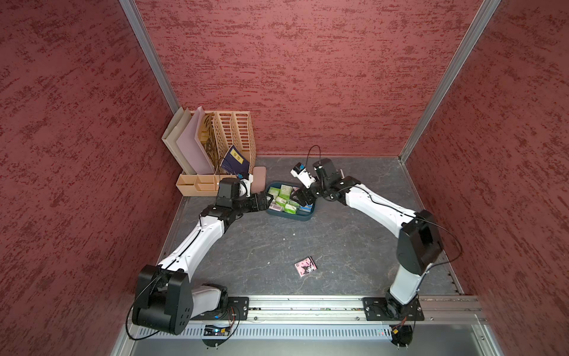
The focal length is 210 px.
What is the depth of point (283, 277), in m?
0.826
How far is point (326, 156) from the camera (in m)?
1.257
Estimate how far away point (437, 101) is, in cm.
98.3
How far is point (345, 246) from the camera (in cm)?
90.8
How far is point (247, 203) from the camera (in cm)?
74.2
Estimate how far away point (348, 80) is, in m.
0.924
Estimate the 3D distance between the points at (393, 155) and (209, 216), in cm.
109.3
